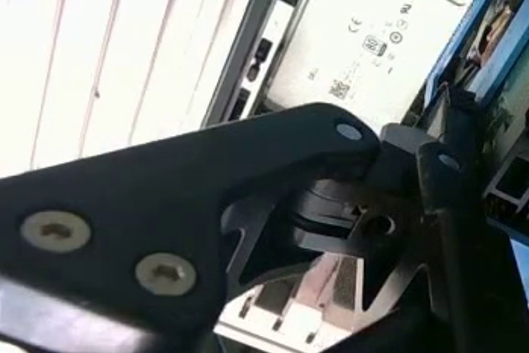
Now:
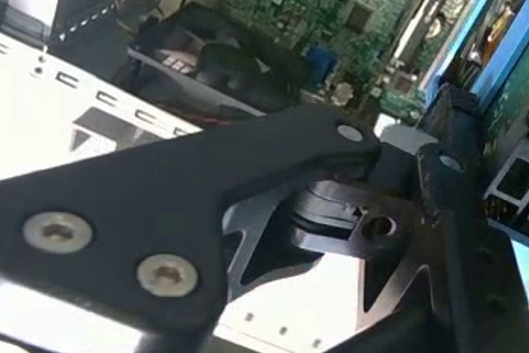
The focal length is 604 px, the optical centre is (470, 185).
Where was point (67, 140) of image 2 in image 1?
hidden
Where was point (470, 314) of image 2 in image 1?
on the gripper
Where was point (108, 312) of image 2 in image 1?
on the gripper
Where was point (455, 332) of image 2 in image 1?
on the gripper
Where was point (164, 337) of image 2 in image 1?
on the gripper
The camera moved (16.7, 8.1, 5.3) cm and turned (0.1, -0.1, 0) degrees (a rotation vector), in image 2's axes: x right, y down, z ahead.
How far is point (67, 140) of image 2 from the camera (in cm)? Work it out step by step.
Match in image 1: hidden, so can't triangulate
Estimated depth ≈ 55.0 cm
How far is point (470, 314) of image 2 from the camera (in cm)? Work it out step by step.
Match in image 1: it moves with the camera, so can't triangulate
Estimated depth ≈ 7.8 cm
